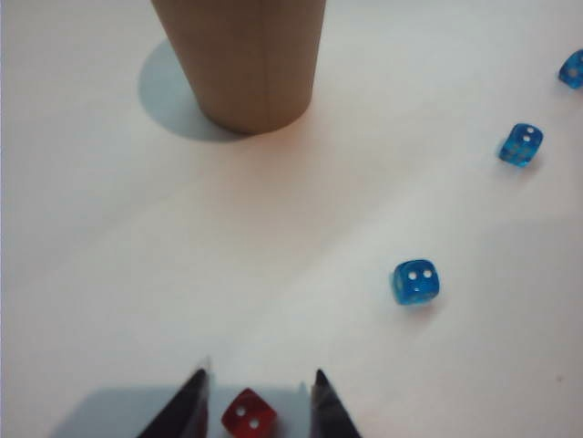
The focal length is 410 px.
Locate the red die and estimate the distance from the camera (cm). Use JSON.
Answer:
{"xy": [250, 419], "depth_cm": 11.1}

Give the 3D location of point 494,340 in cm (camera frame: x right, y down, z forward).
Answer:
(6.2, 3.8, 13.2)

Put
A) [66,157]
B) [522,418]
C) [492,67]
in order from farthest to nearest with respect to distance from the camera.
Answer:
[492,67], [66,157], [522,418]

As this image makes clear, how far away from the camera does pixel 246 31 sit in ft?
0.408

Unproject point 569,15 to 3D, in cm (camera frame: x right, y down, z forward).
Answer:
(13.9, -10.5, 21.2)

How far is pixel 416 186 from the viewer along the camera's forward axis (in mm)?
161

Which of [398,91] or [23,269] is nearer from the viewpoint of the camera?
[23,269]

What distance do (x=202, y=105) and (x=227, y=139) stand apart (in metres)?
0.016

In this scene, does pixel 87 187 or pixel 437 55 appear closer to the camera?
pixel 87 187

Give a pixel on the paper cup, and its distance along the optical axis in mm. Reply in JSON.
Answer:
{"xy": [244, 57], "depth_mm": 134}

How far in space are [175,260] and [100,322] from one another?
3.0 centimetres

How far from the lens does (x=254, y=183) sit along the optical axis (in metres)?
0.162

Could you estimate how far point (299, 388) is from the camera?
125mm

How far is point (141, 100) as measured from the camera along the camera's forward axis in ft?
0.605

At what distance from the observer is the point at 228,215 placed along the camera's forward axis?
0.155 metres

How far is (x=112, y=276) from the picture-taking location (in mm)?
143

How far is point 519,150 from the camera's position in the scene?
158 millimetres

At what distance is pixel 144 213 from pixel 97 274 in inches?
1.06

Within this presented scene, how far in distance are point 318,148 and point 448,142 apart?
0.177ft
